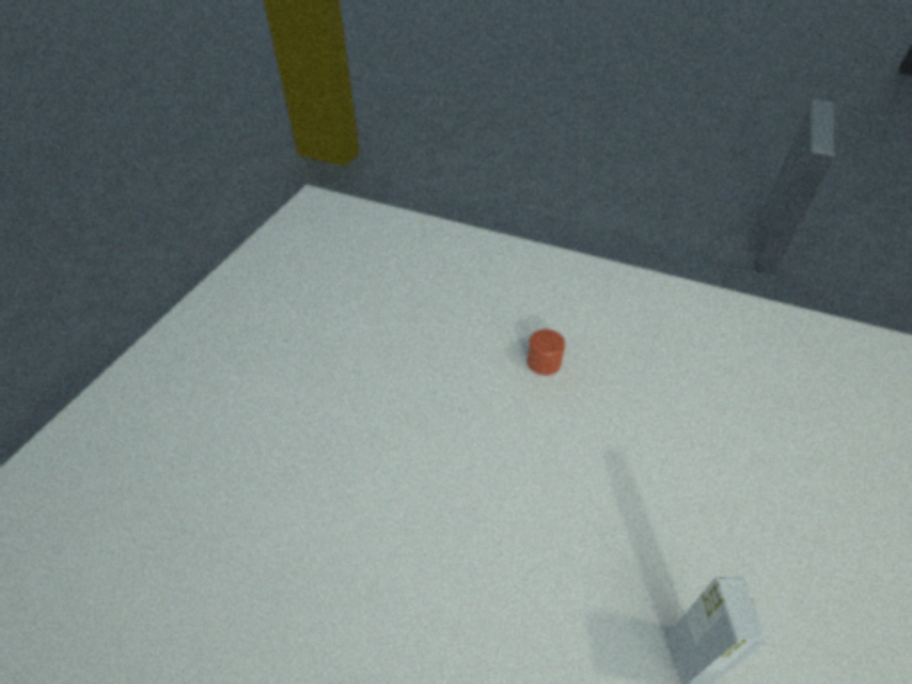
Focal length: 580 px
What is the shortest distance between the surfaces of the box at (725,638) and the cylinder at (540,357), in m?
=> 0.19
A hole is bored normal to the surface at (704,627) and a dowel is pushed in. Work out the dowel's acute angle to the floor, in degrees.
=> 0
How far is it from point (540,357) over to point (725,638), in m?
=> 0.23
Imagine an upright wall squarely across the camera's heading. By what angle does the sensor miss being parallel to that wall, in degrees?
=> 47
